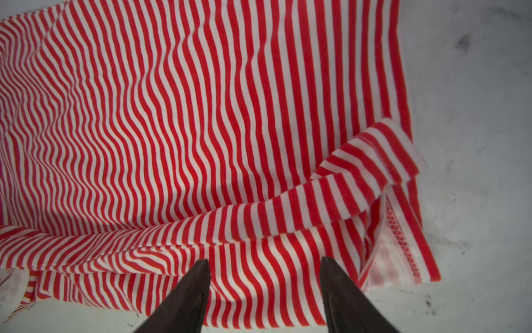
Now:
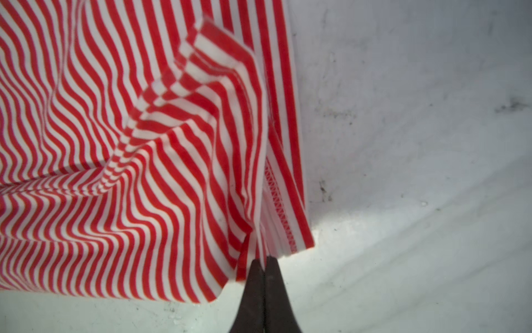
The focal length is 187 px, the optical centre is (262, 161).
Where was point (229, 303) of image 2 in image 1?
out of view
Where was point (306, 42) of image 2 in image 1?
[429, 180]
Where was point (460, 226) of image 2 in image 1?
out of view
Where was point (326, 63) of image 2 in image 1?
[446, 200]
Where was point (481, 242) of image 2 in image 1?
out of view
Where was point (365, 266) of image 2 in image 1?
out of view
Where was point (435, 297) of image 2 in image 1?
out of view
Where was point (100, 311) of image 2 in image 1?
out of view
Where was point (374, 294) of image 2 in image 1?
out of view
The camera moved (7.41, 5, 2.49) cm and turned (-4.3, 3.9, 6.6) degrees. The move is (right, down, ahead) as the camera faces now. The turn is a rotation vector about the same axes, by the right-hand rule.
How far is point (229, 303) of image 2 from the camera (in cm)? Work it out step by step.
Same point in image 1: out of view, so can't triangulate
Depth by eye ≈ 14.0 cm
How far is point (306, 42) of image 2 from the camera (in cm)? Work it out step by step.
Same point in image 1: (429, 180)
Lens distortion: small, but non-square pixels can throw off triangulation
Depth by eye ≈ 10.0 cm
